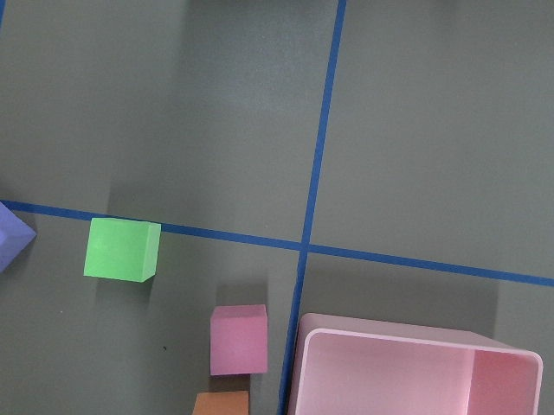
1. Let me know the depth of point (195, 238).
approx. 47.8 centimeters
2. Tell me the distance from the viewpoint to point (25, 28).
approx. 46.9 centimeters
3. For this image, is point (80, 112) less than 90 centimeters away from the camera?
yes
4. What is the distance between the camera and point (91, 51)?
approx. 47.4 centimeters
5. how far away is point (344, 306) from the camera in this shot
approx. 49.0 centimeters
6. how far is it point (80, 112) to point (344, 306)
approx. 39.4 centimeters
7. Measure the straight-line distance from point (195, 238) to point (91, 51).
approx. 25.4 centimeters
